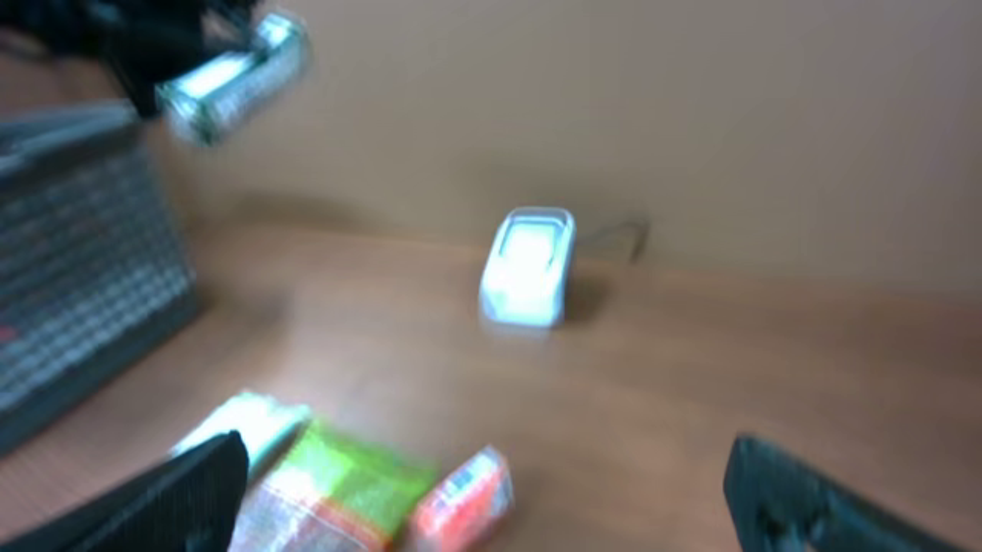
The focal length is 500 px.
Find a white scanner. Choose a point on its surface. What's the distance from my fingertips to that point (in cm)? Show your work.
Where the fingertips would meet: at (484, 457), depth ≈ 9.5 cm
White scanner: at (530, 259), depth ≈ 59.3 cm
Ahead = object depth − fingertip depth = 59.3 − 9.5 = 49.8 cm
Right of the fingertips ≈ 5.3 cm
Down from the fingertips ≈ -5.3 cm
Total distance = √(ahead² + right² + down²) = √(49.8² + 5.3² + (-5.3)²) = 50.4 cm
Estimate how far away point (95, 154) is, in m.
0.561
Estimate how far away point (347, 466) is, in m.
0.427
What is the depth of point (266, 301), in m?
0.732
